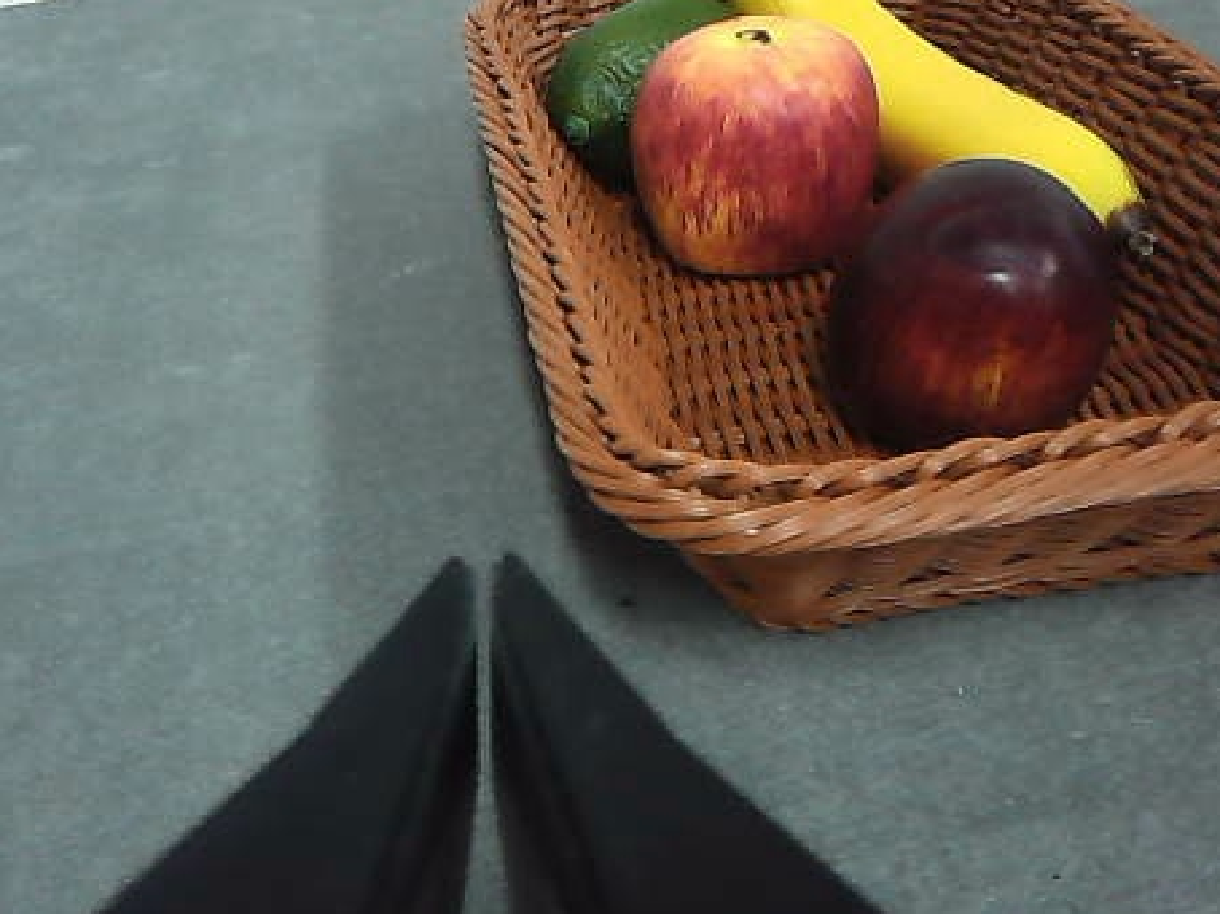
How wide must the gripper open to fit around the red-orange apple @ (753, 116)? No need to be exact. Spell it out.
Seven centimetres

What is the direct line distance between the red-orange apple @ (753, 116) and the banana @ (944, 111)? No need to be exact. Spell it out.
Seven centimetres

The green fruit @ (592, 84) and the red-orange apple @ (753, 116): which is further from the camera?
The green fruit

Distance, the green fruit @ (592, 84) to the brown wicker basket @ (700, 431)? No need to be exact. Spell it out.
Thirteen centimetres

